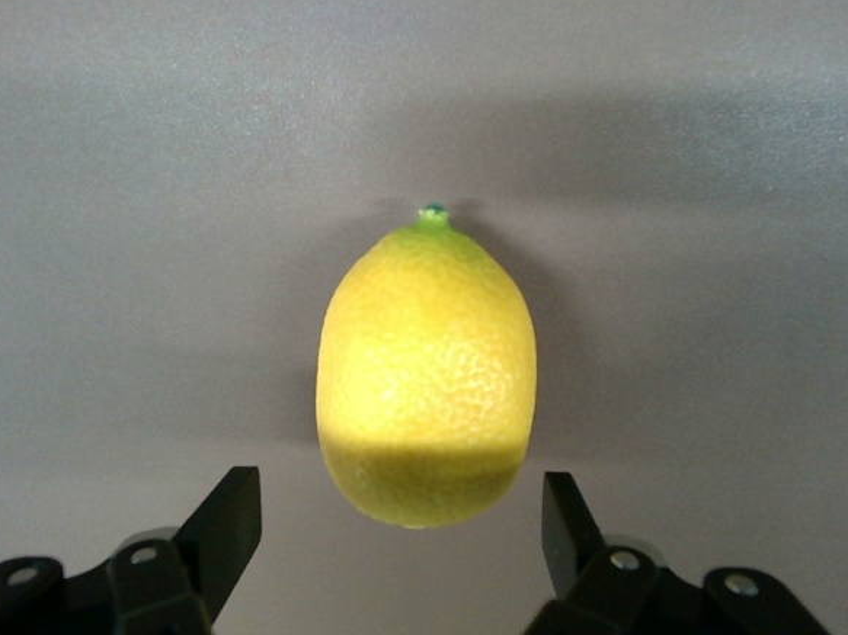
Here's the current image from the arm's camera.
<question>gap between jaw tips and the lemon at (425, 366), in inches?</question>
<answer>2.1 in</answer>
